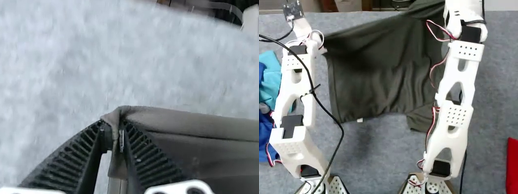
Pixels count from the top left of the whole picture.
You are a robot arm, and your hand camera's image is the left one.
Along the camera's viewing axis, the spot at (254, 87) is 270mm out.
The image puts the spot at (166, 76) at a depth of 266mm.
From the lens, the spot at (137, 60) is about 268mm away.
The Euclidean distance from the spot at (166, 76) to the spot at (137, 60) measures 40mm.
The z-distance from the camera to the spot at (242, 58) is 279mm.
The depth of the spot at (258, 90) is 269mm.
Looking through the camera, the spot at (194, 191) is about 78mm away.
